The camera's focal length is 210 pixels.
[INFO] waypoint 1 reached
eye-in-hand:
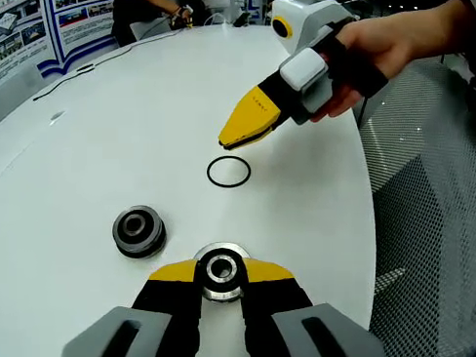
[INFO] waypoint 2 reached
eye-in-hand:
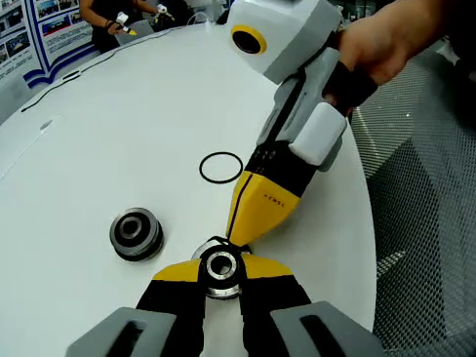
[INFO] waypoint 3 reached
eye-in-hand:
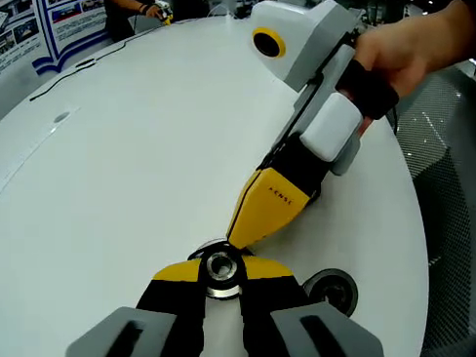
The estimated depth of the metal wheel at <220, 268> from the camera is 12.8 cm.
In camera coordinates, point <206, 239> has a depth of 15.5 cm.
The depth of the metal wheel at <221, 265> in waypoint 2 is 13.5 cm.
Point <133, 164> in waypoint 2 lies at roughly 21.5 cm from the camera.
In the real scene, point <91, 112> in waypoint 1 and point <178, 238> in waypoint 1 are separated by 34.1 cm, point to point.
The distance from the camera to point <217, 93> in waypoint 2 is 32.8 cm.
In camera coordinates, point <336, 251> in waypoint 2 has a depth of 14.6 cm.
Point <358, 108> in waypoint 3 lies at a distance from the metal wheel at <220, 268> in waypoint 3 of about 13.1 cm.
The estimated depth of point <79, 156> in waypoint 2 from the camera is 22.9 cm.
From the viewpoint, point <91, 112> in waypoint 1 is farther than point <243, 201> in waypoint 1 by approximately 13.5 cm.
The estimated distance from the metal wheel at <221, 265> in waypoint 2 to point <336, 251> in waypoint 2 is 9.0 cm.
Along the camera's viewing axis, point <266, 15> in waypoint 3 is 10.5 cm out.
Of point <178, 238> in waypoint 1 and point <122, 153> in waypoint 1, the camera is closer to point <178, 238> in waypoint 1.
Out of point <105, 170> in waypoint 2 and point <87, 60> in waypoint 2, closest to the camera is point <105, 170> in waypoint 2.
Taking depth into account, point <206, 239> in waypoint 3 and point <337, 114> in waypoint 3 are 12.6 cm apart.
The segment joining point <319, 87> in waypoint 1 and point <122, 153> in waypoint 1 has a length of 23.1 cm.
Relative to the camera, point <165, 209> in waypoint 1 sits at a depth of 17.7 cm.
